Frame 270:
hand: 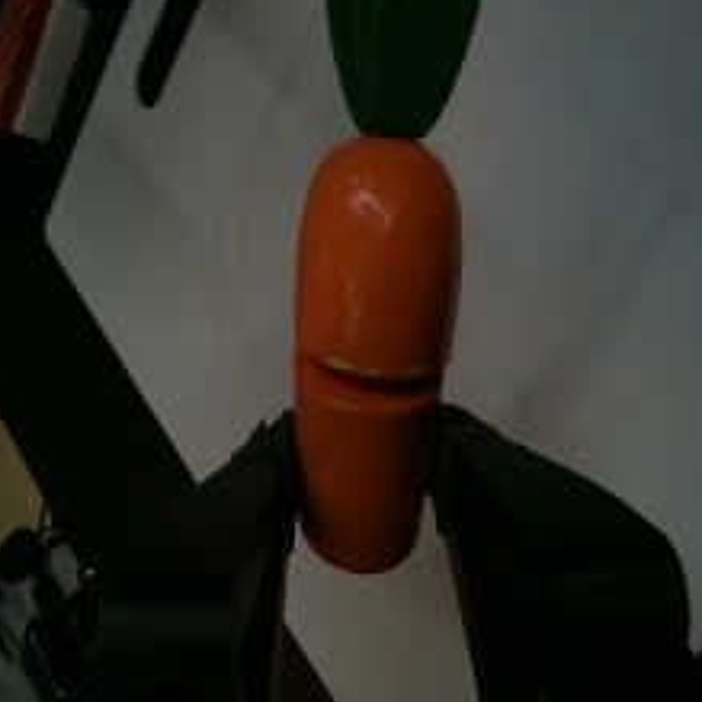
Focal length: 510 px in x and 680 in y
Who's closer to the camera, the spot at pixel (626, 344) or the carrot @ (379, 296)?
The carrot @ (379, 296).
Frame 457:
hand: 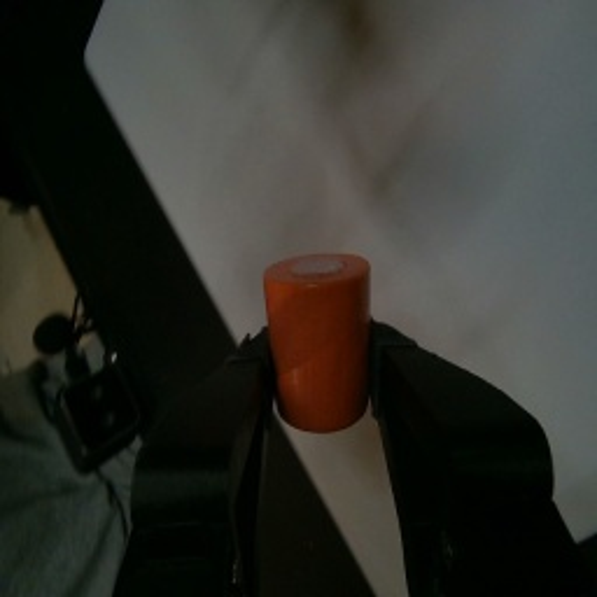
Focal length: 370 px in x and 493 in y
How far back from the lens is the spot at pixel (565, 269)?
I'd estimate 15.0 cm.
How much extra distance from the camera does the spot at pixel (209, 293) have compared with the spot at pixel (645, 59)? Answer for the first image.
8.3 cm.
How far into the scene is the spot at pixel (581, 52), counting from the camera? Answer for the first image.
I'd say 19.3 cm.
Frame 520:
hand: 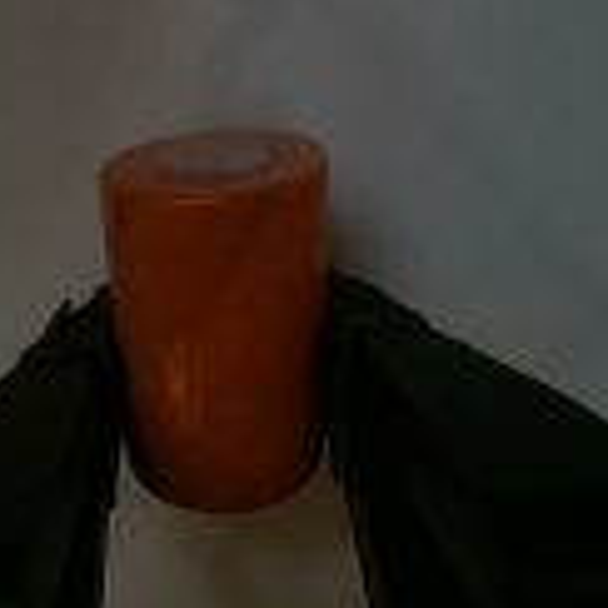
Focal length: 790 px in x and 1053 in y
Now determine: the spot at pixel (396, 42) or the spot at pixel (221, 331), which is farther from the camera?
I think the spot at pixel (396, 42).
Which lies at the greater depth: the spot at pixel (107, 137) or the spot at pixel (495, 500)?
The spot at pixel (107, 137), it's more distant.
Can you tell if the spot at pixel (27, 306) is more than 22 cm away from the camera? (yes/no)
No.
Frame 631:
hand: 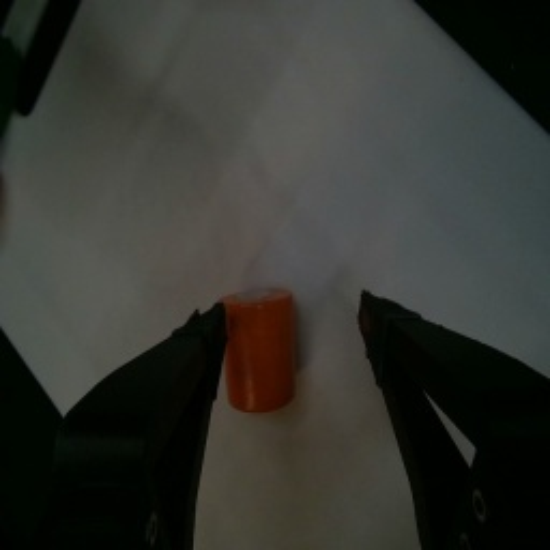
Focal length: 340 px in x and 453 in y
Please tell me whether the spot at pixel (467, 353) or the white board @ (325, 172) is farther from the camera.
The farther one is the white board @ (325, 172).
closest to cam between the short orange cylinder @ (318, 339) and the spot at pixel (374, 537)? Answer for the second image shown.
It looks like the short orange cylinder @ (318, 339) is nearer.
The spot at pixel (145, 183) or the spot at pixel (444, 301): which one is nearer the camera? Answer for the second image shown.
The spot at pixel (444, 301) is closer to the camera.
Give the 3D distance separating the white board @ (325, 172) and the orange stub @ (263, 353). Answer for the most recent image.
Roughly 7.4 cm in a straight line.
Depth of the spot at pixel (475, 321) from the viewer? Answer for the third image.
Its depth is about 15.3 cm.
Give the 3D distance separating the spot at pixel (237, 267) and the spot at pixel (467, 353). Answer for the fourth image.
They're about 12.0 cm apart.
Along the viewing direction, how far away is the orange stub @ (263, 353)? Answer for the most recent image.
The orange stub @ (263, 353) sits about 15.2 cm away.
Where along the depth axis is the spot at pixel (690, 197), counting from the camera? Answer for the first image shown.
18.1 cm, roughly.
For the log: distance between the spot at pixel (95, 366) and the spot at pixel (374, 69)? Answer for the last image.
They're about 20.5 cm apart.
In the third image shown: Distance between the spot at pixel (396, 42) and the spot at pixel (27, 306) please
About 8.8 cm.
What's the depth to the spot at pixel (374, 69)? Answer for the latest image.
Depth: 16.0 cm.
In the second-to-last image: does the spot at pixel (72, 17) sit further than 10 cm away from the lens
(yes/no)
Yes.
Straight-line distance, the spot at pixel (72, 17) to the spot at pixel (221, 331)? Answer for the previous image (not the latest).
The distance is about 7.7 cm.
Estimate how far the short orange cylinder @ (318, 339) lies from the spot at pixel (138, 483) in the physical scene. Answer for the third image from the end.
Looks like 5.1 cm.
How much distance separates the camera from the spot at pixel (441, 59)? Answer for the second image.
It's 16.3 cm away.
